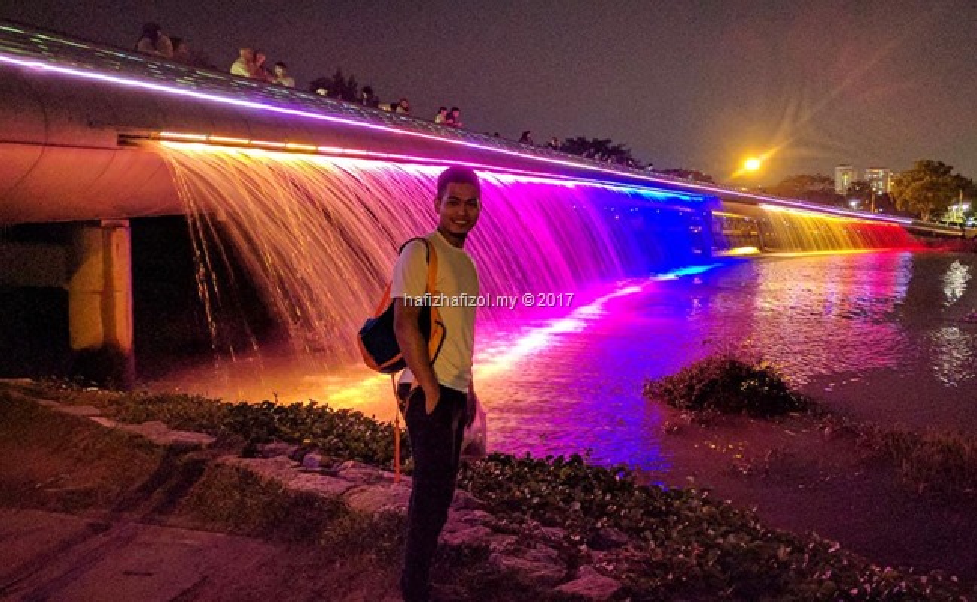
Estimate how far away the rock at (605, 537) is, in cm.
430.9
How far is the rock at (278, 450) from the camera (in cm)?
532.8
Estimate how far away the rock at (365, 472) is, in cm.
484.8
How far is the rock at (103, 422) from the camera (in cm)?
571.9
